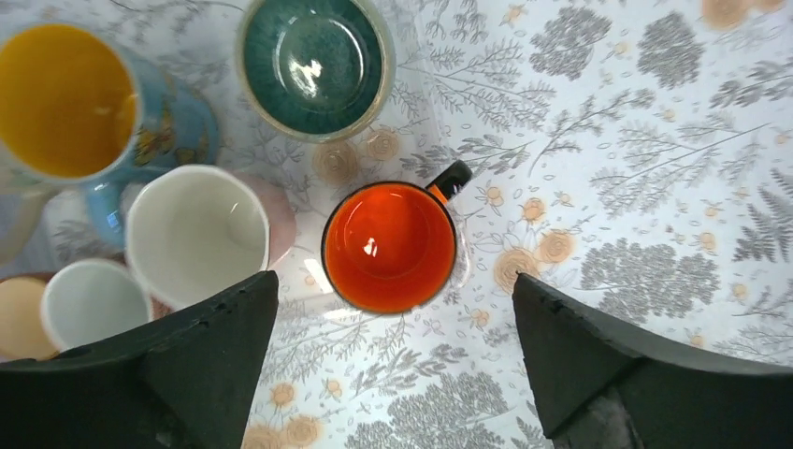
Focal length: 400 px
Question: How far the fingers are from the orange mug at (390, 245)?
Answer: Approximately 7.5 in.

